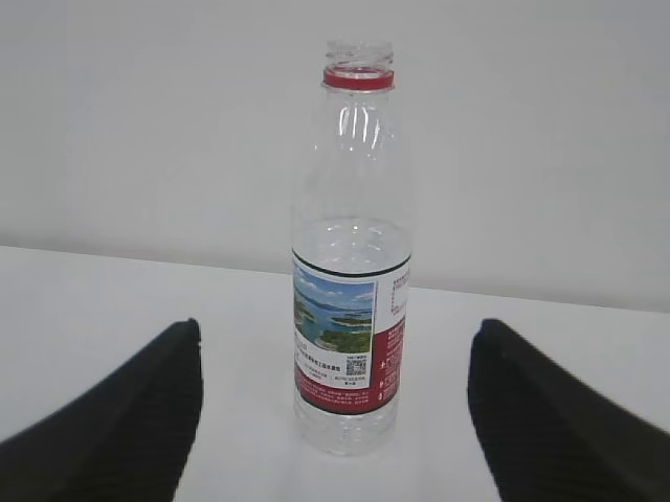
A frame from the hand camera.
From the camera's point of view, is the red-and-white label at (x=349, y=340) more than 21 inches away? Reply YES or NO.
NO.
As seen in the photo, which lies farther from the camera: the spot at (x=552, y=237) or the spot at (x=397, y=301)?
The spot at (x=552, y=237).
Estimate depth: the spot at (x=469, y=169). No need to be exact.
17 inches.
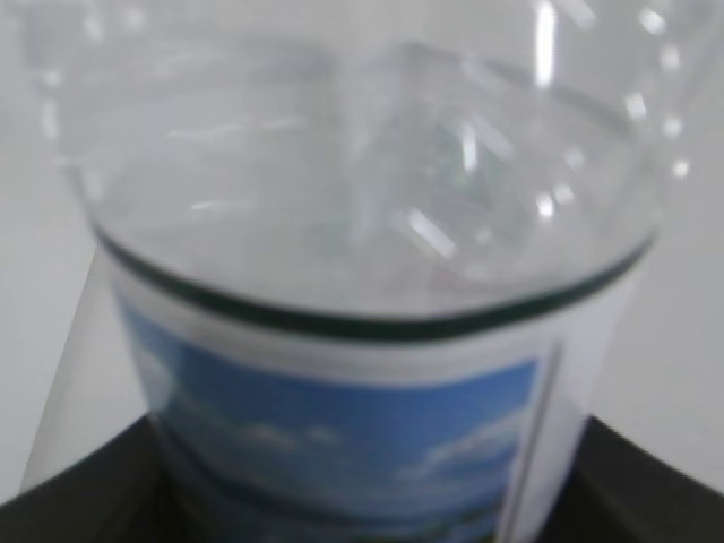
From the camera's point of view, is the spot at (x=105, y=427) more than 7 inches away? Reply YES or NO.
YES.
As seen in the photo, which lies farther from the camera: the spot at (x=162, y=196) or the spot at (x=134, y=482)?
The spot at (x=162, y=196).
Estimate depth: the spot at (x=15, y=224). No need to be exact.
16 inches.
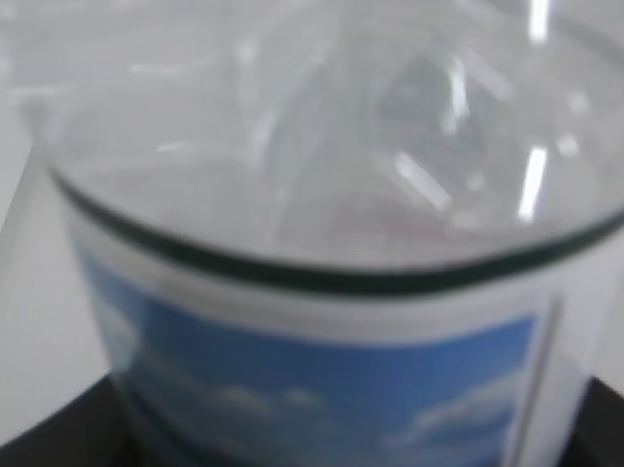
From the camera's point of view, is the spot at (x=546, y=111) more than 20 inches away? Reply YES or NO.
NO.
As seen in the photo, which lies farther from the camera: the spot at (x=4, y=396) or the spot at (x=137, y=428)?
The spot at (x=4, y=396).
Estimate depth: the spot at (x=83, y=413). No need to be exact.
3 inches.
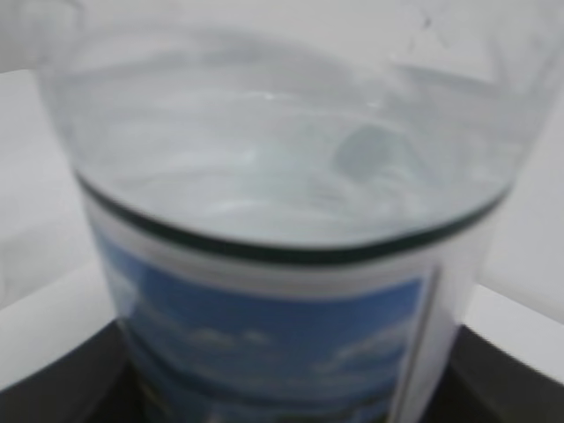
From the camera's point of view, is the spot at (x=34, y=138) more than 10 inches away? Reply YES or NO.
YES.
As seen in the photo, which lies farther from the camera: the spot at (x=518, y=203) or the spot at (x=142, y=407)?
The spot at (x=518, y=203).
Estimate depth: the spot at (x=5, y=240). No need to be exact.
17 inches.
